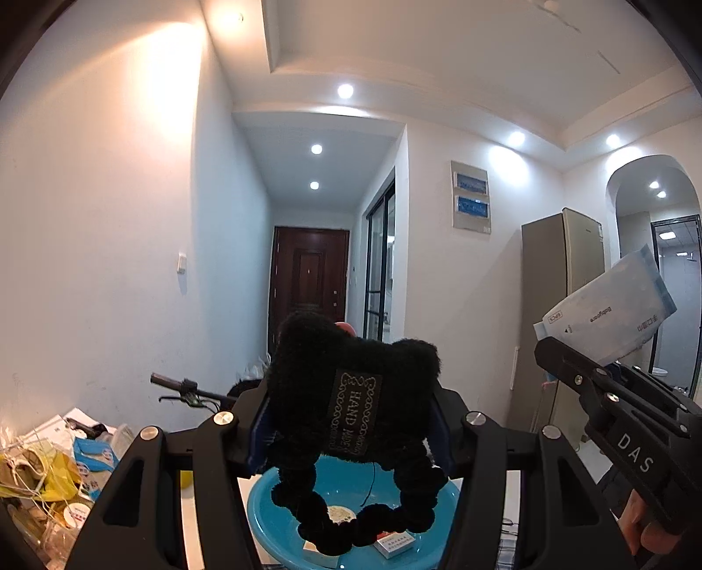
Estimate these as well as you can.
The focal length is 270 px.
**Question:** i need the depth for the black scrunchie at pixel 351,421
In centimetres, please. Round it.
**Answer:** 8 centimetres

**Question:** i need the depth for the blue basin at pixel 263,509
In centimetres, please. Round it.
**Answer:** 30 centimetres

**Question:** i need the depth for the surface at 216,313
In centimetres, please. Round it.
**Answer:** 178 centimetres

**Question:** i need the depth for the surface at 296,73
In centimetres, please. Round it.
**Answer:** 120 centimetres

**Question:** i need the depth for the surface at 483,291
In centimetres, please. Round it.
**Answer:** 168 centimetres

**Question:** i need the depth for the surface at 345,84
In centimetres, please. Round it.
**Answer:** 132 centimetres

